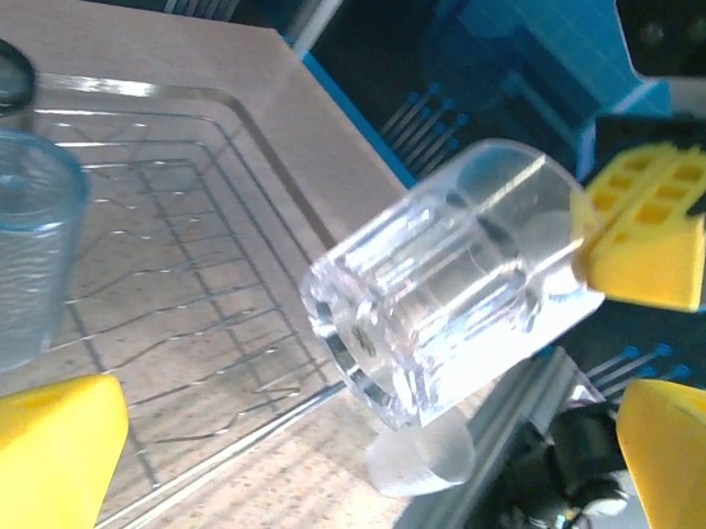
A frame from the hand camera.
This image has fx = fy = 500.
| the cup at (452, 276) est. width | 0.069 m. |
| the cup at (452, 276) maximum length | 0.103 m. |
| the cup at (452, 276) depth | 0.157 m. |
